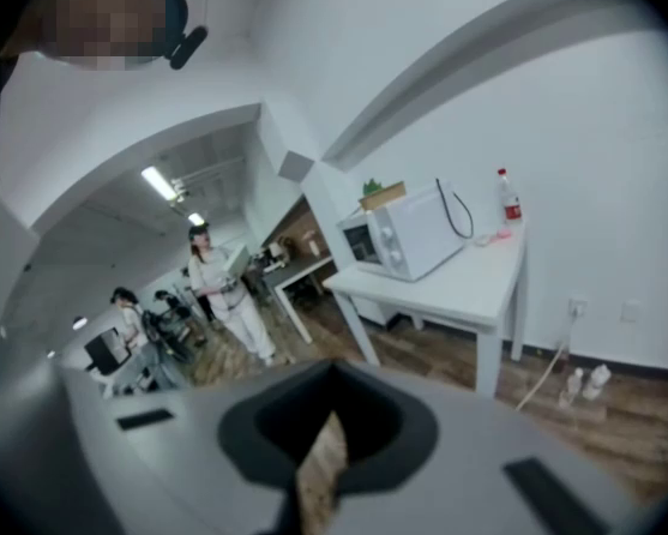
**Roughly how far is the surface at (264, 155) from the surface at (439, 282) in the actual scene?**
8.0 feet

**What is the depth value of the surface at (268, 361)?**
5.6 feet

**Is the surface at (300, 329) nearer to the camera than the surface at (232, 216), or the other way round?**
the surface at (300, 329)

